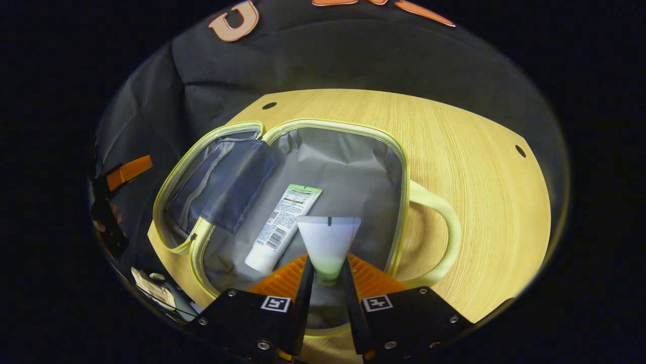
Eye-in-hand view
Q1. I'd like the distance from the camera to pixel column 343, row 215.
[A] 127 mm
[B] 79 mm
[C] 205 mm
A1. C

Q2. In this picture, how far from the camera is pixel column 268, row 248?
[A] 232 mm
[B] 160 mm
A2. B

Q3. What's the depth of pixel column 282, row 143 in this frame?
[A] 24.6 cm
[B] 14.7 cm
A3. A

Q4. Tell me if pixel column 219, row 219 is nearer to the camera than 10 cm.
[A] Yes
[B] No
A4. B

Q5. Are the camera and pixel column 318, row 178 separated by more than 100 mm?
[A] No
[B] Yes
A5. B

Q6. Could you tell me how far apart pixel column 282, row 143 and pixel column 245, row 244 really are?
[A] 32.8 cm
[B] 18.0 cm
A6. B

